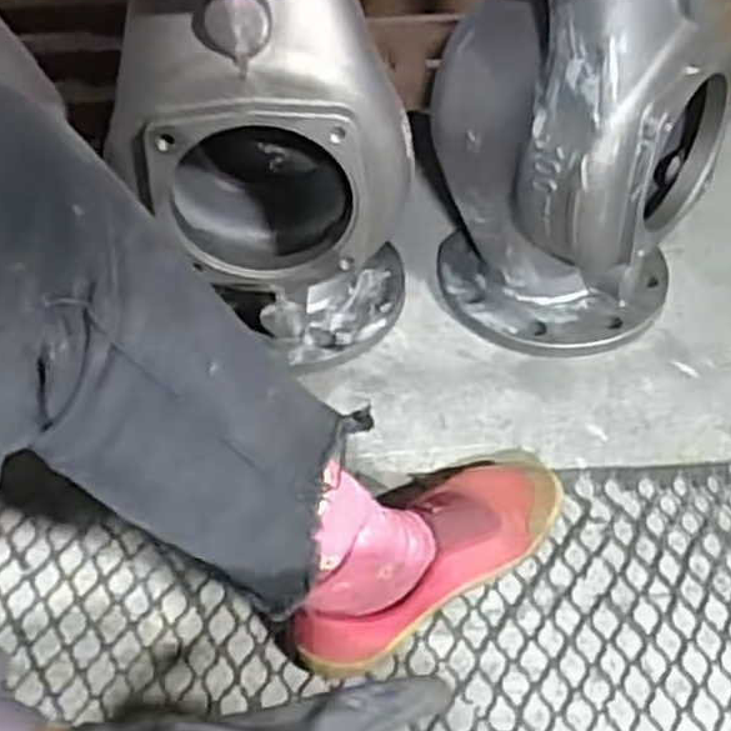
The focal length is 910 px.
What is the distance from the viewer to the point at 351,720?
1.150 feet

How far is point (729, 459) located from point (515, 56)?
0.356 m

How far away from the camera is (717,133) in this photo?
696 millimetres

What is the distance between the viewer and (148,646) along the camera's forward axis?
0.636m

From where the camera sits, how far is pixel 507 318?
81.2 cm

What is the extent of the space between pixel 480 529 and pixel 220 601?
0.190 meters

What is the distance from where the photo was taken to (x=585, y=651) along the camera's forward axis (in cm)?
61.3

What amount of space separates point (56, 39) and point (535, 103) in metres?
0.576

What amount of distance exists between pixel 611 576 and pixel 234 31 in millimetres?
451

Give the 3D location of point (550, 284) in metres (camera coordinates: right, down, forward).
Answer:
(0.168, -0.074, 0.810)

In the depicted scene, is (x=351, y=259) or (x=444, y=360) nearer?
(x=351, y=259)

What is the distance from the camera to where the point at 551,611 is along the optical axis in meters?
0.633

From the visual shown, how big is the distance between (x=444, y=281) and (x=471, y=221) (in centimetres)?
7.8

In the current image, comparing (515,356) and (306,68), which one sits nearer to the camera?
(306,68)

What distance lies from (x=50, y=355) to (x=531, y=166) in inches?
15.99

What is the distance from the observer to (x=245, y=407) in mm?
456

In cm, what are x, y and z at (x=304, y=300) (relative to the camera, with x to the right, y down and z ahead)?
(-5.3, -5.8, 80.6)

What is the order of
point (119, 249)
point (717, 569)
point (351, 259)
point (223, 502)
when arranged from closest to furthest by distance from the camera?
point (119, 249) → point (223, 502) → point (717, 569) → point (351, 259)

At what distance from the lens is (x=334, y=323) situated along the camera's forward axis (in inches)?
32.13

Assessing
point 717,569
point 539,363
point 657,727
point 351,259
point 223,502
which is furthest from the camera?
point 539,363

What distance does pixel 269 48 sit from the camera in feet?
1.952

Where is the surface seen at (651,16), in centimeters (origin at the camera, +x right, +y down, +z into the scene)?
(18.9, -23.1, 58.2)

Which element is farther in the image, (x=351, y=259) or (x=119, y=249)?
(x=351, y=259)
